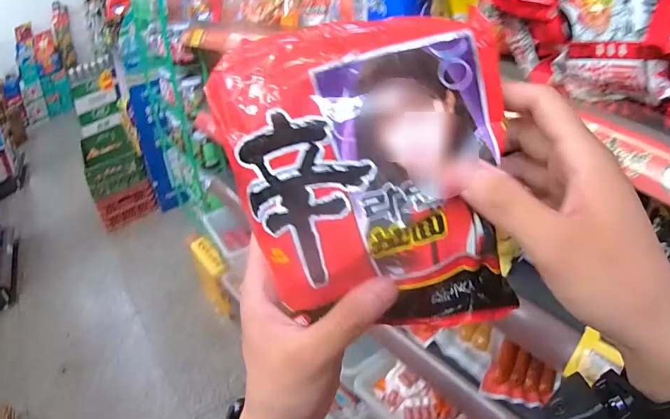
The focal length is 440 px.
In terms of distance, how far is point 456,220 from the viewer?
0.211 meters

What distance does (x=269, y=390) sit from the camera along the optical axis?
0.733 feet

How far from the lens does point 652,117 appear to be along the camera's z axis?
261 mm

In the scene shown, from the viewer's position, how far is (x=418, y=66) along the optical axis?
0.185 m

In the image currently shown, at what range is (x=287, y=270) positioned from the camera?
215 millimetres

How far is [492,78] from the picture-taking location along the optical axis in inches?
7.31

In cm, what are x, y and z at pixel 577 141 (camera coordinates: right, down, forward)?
(10.4, -3.1, 16.7)

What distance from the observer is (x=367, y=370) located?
2.524 ft

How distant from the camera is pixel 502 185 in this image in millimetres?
174

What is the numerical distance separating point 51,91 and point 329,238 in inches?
258.15

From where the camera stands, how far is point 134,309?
5.366 ft

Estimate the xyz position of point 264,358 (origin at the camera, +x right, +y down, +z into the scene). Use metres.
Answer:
(-0.041, 0.082, 0.231)

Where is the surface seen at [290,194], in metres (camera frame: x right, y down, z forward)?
(-0.021, -0.007, 0.204)
